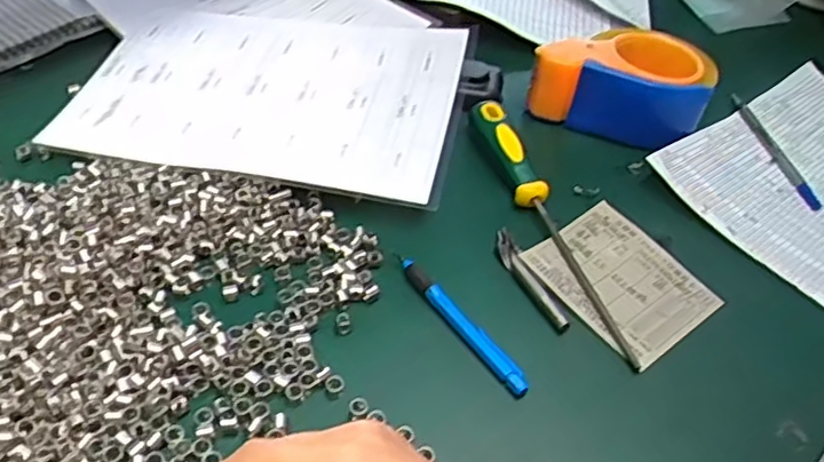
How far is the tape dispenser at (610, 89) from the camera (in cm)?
59.1
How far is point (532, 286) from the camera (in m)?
0.470
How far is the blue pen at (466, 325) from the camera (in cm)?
44.3
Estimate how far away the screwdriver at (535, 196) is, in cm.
50.2
